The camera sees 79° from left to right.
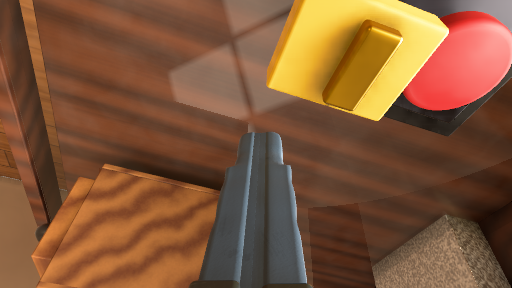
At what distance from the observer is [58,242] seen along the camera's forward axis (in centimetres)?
31.6

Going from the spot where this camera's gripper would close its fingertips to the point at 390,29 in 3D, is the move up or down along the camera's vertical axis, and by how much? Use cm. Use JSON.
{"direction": "up", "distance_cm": 4.4}

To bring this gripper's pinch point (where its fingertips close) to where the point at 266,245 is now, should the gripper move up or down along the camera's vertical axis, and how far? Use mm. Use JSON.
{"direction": "down", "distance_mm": 27}

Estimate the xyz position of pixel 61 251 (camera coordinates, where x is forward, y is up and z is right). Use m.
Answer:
(0.306, -0.107, -0.193)

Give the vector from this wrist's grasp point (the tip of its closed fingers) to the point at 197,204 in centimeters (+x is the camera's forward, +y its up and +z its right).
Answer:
(22.3, -7.5, -7.7)

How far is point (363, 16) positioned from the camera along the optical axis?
0.118 m

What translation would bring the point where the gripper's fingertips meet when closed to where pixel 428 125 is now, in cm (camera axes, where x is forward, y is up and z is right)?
(7.5, 1.6, 13.4)

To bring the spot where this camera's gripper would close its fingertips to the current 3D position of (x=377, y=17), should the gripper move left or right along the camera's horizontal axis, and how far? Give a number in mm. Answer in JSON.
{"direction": "right", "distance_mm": 44}

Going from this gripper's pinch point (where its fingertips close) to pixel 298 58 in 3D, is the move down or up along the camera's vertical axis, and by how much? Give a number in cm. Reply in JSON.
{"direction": "up", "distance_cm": 3.8}

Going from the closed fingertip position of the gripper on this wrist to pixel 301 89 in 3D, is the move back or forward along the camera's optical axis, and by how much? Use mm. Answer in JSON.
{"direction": "back", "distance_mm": 26}

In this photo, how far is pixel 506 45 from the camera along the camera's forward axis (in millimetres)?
155

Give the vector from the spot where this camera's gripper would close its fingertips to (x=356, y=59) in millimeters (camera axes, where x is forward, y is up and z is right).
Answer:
(-47, 35, 37)

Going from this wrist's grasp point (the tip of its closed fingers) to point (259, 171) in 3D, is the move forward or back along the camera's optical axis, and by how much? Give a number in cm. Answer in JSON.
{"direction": "back", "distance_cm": 4.2}

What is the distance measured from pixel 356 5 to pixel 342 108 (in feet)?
0.141

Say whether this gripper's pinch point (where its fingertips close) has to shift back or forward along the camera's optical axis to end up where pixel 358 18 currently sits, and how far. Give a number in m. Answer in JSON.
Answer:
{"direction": "back", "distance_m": 0.050}

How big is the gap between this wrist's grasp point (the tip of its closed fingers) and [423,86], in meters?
0.098

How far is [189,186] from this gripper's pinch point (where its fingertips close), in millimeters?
260

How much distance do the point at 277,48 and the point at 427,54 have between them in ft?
0.204

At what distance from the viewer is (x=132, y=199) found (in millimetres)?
368

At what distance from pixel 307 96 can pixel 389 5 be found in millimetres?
49
